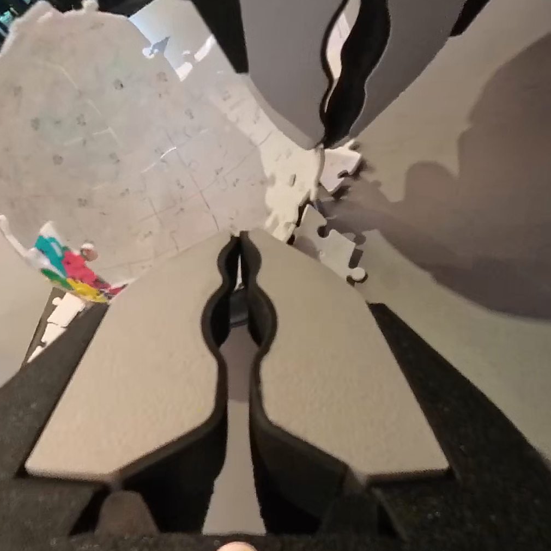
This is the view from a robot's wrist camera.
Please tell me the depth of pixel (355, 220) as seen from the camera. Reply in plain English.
Pixel (355, 220) sits about 20.2 centimetres away.
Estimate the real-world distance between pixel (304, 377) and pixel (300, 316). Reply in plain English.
~1.7 centimetres
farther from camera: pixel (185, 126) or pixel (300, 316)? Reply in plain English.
Pixel (185, 126), I'd say.
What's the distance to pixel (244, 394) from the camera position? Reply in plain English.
18.5 centimetres, roughly.
